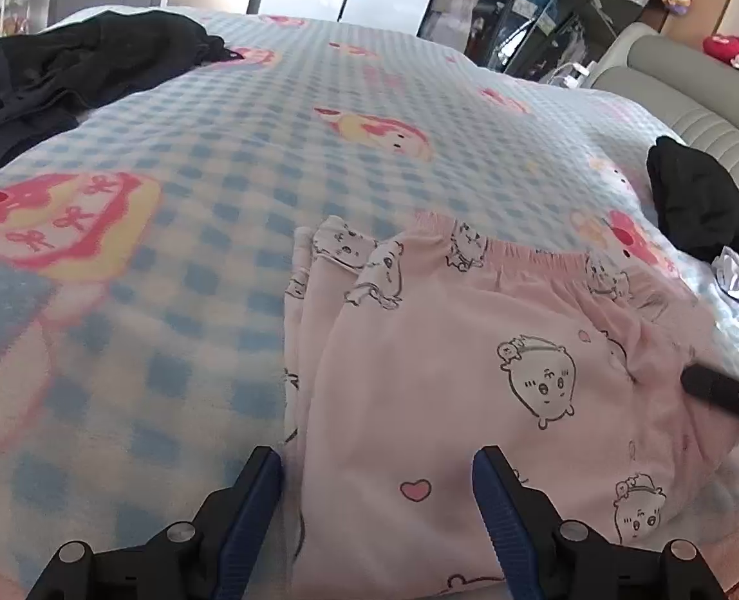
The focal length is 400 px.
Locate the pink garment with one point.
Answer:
(467, 388)

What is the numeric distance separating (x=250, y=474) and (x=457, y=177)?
1.024ft

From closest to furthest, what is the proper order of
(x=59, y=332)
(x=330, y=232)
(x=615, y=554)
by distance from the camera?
(x=615, y=554)
(x=59, y=332)
(x=330, y=232)

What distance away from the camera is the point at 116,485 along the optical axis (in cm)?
8.5

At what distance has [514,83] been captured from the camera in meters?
1.001

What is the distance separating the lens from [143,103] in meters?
0.324

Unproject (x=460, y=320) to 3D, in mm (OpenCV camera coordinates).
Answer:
(38, 8, 165)

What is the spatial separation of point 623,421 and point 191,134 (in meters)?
0.320

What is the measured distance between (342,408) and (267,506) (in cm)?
4.1

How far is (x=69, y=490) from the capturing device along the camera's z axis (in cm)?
7.4

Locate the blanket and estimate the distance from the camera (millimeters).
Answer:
[229, 182], 216 millimeters

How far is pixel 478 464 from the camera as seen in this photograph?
103 millimetres

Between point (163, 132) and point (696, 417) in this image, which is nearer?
point (696, 417)

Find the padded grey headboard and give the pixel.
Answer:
(725,118)

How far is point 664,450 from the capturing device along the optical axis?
0.498ft

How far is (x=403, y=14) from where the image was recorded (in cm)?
157.5

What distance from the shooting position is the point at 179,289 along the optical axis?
0.486ft

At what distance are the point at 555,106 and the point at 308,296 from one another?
1003 mm

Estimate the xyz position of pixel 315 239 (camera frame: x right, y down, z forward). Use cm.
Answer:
(-2.7, -3.0, 19.3)

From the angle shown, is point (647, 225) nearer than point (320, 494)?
No
